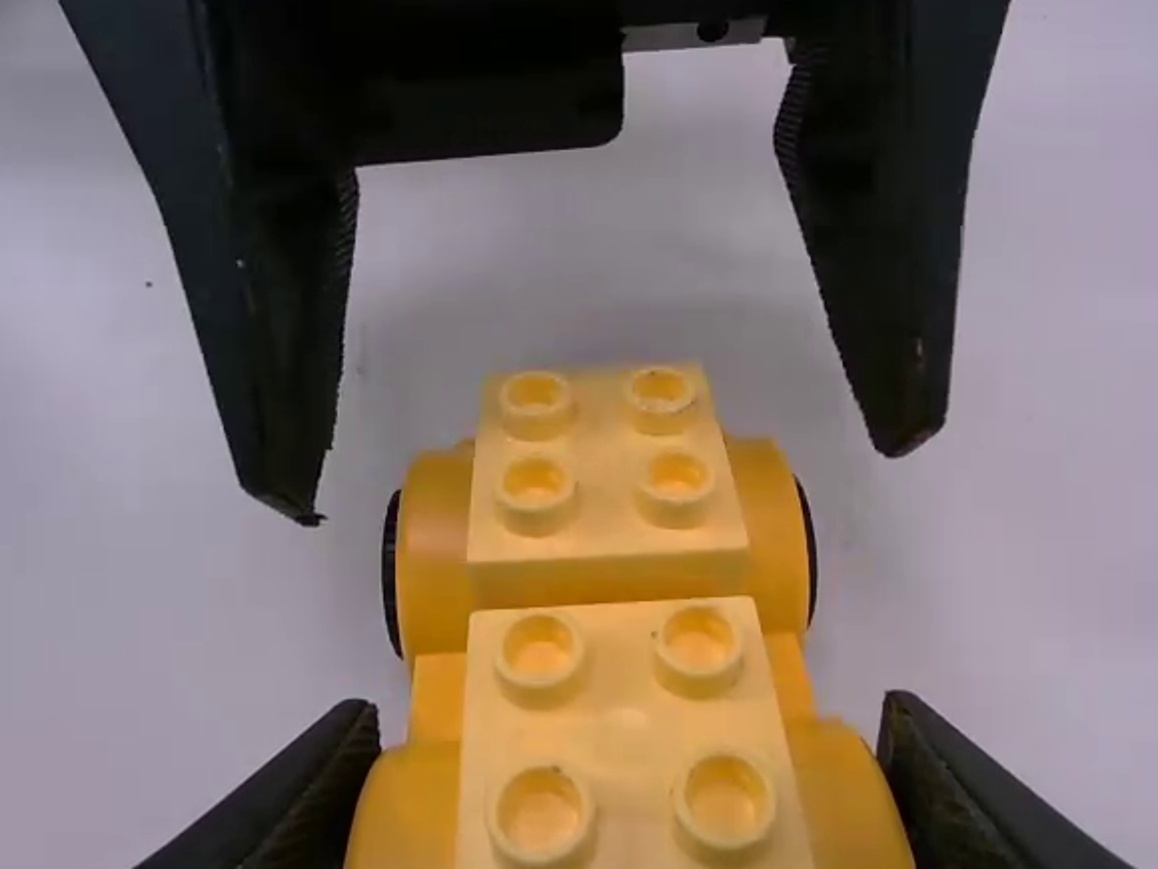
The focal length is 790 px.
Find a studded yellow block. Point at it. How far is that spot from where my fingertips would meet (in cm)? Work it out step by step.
Where the fingertips would meet: at (626, 745), depth ≈ 9.5 cm
Studded yellow block: at (629, 798), depth ≈ 6.8 cm
Forward = object depth − fingertip depth = 6.8 − 9.5 = -2.7 cm
Right of the fingertips ≈ 0.0 cm
Down from the fingertips ≈ -0.5 cm
Total distance = √(forward² + right² + down²) = √((-2.7)² + 0.0² + (-0.5)²) = 2.7 cm
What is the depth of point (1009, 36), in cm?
33.1
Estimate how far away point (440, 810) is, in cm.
7.3
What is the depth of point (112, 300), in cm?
19.0
